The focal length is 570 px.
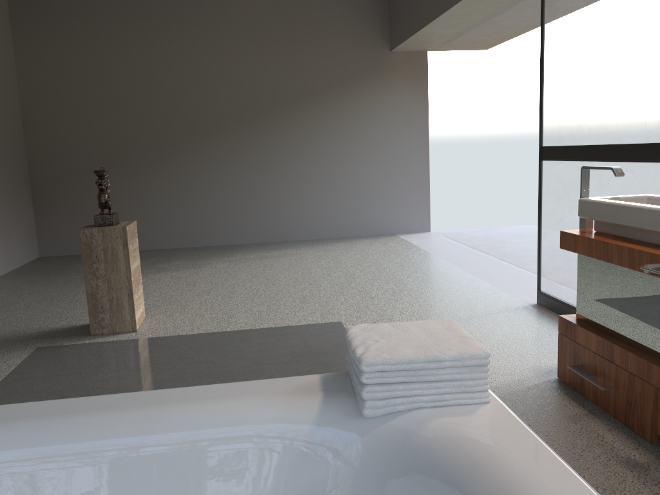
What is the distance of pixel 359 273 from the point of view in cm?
522

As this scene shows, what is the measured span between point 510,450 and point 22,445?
1.08m

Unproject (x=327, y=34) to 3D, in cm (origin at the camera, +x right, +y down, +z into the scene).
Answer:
(-3, -255, 704)

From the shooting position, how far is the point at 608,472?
1.93 meters

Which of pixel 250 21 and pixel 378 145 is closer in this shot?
pixel 250 21

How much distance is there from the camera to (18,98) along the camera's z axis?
260 inches

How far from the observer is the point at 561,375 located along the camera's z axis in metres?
2.68

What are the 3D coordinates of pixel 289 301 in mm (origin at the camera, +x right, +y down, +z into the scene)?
(-306, 453, 4345)

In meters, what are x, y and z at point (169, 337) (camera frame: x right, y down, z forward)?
(-1.01, 0.60, 3.59)

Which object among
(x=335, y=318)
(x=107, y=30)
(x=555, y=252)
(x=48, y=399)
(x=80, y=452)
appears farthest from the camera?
(x=555, y=252)

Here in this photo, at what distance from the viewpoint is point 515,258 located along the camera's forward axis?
561cm

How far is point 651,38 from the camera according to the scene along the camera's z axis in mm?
4776

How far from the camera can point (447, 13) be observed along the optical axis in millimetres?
5253

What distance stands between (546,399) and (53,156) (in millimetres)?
6264

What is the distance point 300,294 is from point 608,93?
336 centimetres

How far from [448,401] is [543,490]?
1.18ft

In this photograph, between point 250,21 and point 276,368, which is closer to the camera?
point 276,368

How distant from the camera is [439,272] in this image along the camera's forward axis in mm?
5122

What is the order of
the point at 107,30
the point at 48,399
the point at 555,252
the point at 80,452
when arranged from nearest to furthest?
the point at 80,452 < the point at 48,399 < the point at 107,30 < the point at 555,252

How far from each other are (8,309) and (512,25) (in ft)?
17.7

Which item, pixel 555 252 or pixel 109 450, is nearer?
pixel 109 450

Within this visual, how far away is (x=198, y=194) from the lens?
710 centimetres

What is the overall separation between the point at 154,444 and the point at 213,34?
6323 millimetres
